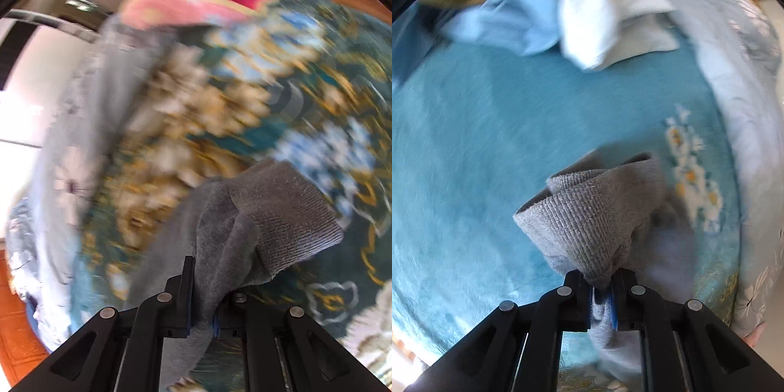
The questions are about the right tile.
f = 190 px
Of pixel [739, 282] and the grey garment at [598, 217], the lower depth value goes to the grey garment at [598, 217].
From the camera's viewpoint, the farther of pixel [546, 229] and pixel [750, 194] is pixel [750, 194].
Measured from the camera, the closer of pixel [690, 181] and pixel [568, 72] is pixel [568, 72].
The estimated distance from the grey garment at [598, 217] to pixel [739, 282] is 22 in.
Pixel [546, 229] and pixel [580, 84] are 5 in apart.
Pixel [750, 194] lies at a distance from pixel [690, 181] of about 9 in.
From the lens, pixel [612, 108] is about 6 in away.
